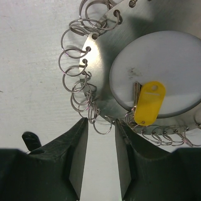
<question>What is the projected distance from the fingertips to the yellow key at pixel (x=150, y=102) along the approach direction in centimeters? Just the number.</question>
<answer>1.6</answer>
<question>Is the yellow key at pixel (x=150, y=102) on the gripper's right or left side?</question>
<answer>right</answer>
